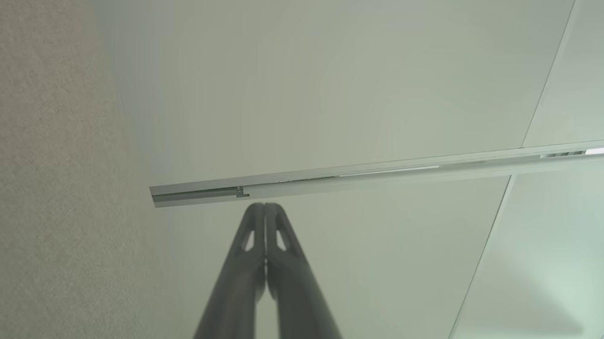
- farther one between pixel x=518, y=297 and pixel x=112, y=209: pixel x=518, y=297
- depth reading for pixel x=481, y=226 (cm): 97
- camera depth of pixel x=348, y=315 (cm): 105
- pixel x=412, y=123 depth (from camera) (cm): 78
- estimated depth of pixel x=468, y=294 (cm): 111
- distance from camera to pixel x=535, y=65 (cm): 77
